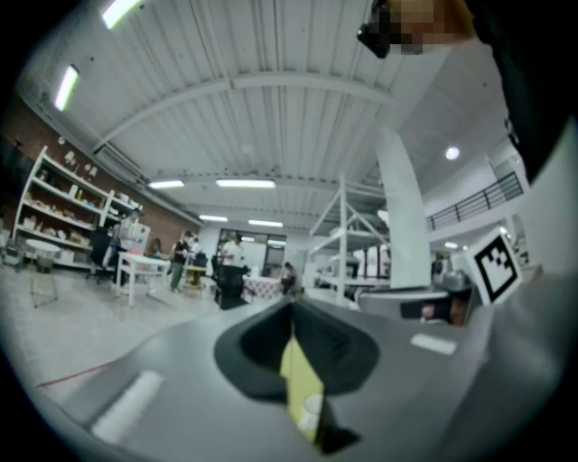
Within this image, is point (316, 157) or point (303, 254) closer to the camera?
point (316, 157)

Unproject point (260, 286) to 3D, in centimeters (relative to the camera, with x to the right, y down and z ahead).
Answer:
(-52.9, 96.9, 229.4)

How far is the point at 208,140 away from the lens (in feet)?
5.940

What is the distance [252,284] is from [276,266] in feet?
9.354

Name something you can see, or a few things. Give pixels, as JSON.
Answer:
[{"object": "white cup", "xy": [310, 408]}]

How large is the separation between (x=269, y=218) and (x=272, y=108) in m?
3.531

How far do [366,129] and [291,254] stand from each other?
15.032ft

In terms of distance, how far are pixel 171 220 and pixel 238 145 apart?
3996 mm

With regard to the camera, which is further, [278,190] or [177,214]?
[177,214]

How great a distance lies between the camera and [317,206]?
389.2cm

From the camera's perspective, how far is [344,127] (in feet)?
4.852

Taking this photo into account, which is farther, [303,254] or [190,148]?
[303,254]

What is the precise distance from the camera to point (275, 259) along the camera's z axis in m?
5.171

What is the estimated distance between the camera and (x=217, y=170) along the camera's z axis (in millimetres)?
2616

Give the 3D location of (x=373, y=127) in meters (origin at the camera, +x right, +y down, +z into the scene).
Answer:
(1.035, -1.307, 1.294)

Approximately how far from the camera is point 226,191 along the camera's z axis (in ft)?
11.503

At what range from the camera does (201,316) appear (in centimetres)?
183.2

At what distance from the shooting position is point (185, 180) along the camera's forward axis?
2732 mm
